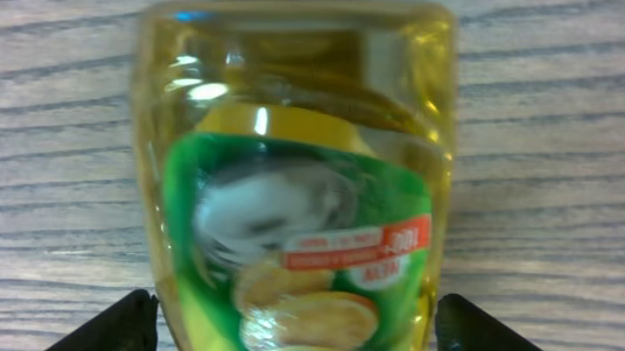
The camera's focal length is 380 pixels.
depth of the bottle at <299, 187> (inches): 2.9
viewer distance to the point at <448, 245> (inches): 4.6
the point at <135, 239> farther than the point at <364, 69> by (inches): 1.0
estimated depth of the point at <161, 311> (inches): 5.0
